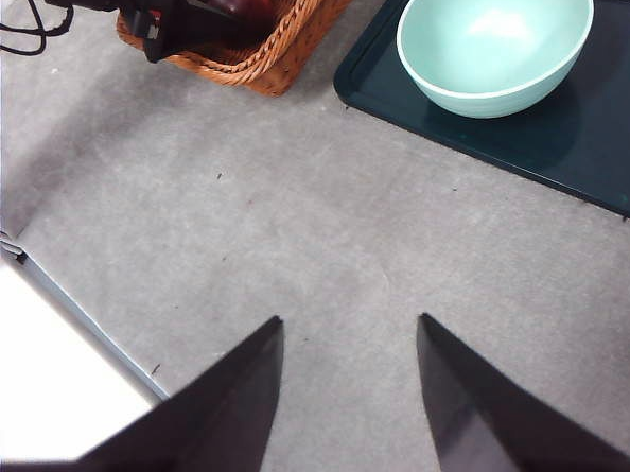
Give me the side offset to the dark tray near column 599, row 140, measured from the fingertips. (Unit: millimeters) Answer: Around 161 mm right.
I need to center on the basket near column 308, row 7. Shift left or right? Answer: The answer is left.
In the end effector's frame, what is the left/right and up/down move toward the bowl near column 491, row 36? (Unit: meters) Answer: The sideways and vertical offset from the gripper's axis to the bowl near column 491, row 36 is 0.108 m right and 0.067 m up.
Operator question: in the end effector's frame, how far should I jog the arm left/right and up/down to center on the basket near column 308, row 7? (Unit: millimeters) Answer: It's 30 mm left and 88 mm up in the gripper's frame.
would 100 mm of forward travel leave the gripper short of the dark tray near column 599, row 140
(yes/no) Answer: yes
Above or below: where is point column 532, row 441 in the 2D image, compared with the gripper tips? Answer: In the 2D image, point column 532, row 441 is below the gripper tips.
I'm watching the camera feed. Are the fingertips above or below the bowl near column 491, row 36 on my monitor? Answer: The fingertips appear below the bowl near column 491, row 36 in the picture.
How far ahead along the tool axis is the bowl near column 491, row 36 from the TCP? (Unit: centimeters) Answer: 28.1 cm forward.
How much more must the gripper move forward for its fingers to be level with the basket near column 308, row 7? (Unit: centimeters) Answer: Roughly 29.2 cm.
